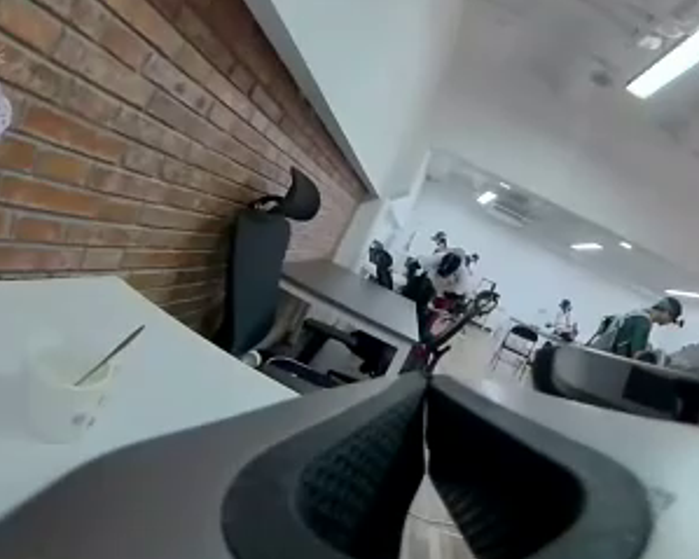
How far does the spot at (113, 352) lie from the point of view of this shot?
58.9 cm.
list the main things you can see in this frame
A cup with a thin stick-like utensil in it, white and grey tables, office chairs, a brick wall, ceiling lights, several people and the dark gripper fingers.
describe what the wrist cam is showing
A tilted view of a workspace with a brick wall on the left, a white table with a cup on it, dark gripper jaws in front, and people working in the background.
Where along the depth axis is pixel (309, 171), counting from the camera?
167.8 cm.
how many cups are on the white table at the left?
Just one.
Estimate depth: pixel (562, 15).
180.0 cm.
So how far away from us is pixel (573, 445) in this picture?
6.5 cm.
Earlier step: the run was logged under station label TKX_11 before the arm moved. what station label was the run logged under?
It was logged under station label TKX_11.
